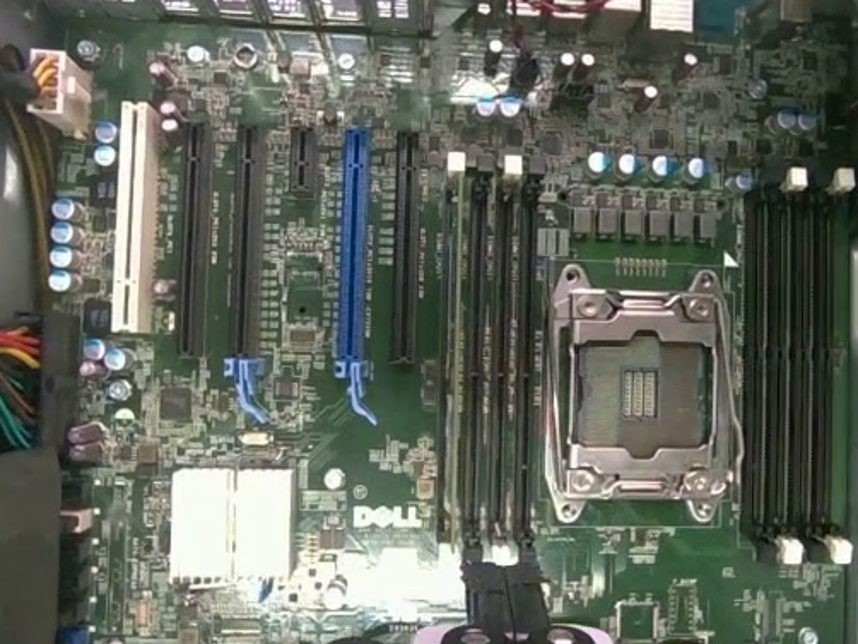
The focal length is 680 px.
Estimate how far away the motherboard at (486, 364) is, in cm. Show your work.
Physical span: about 30.4 cm
Opposite edges: (82, 377), (842, 354)
Span in the image = sqrt((842 - 82)^2 + (377 - 354)^2) = 760 px
Distance = focal length * physical span / span in the image = 680 * 30.4 / 760 = 27.2 cm
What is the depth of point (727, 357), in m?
0.28
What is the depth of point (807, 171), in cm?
26.9
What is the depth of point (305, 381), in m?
0.27
